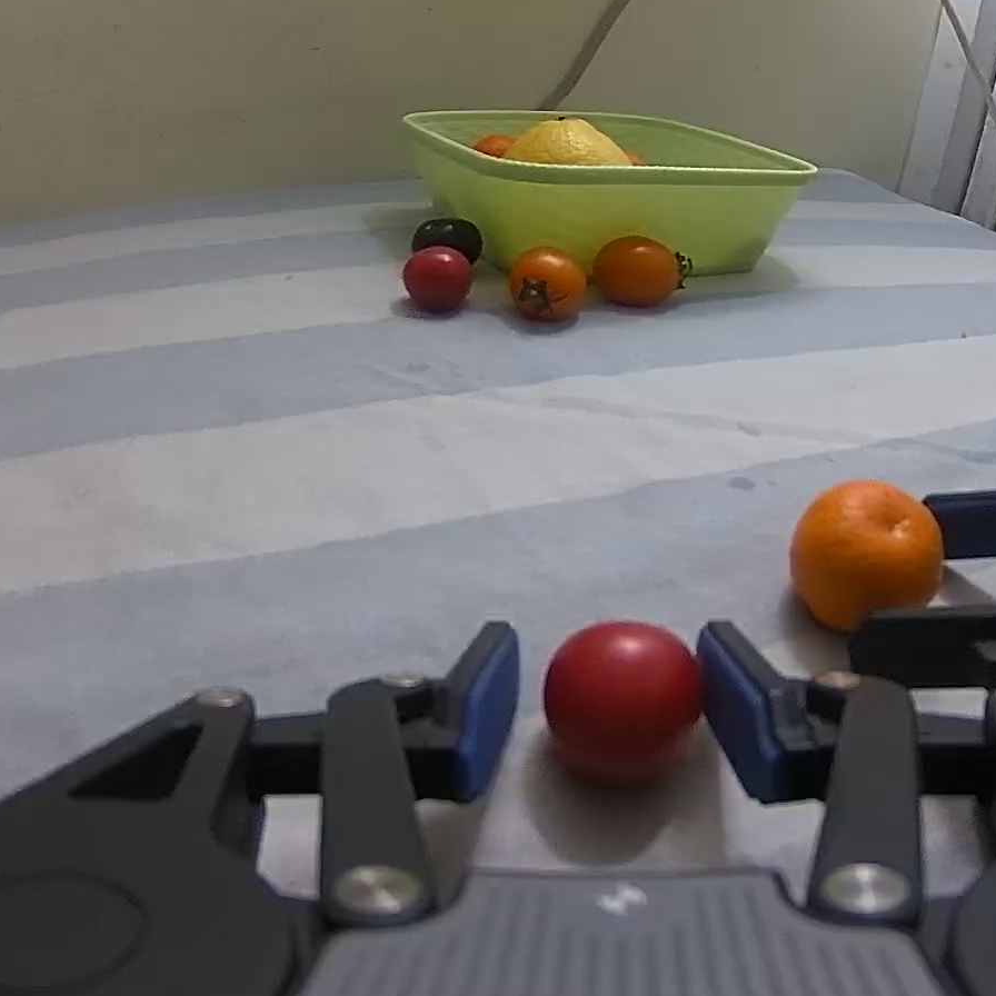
Looking at the picture, what's the actual width of the red tomato near (621,699)? Tell me briefly. It's about 2.8cm across.
Determine the distance from the green basket near (634,208) to the yellow citrus fruit near (570,142). Tell me briefly. Roughly 4.6cm in a straight line.
Report the depth value at the red tomato near (621,699). Tell me briefly. The red tomato near (621,699) sits about 13.6cm away.
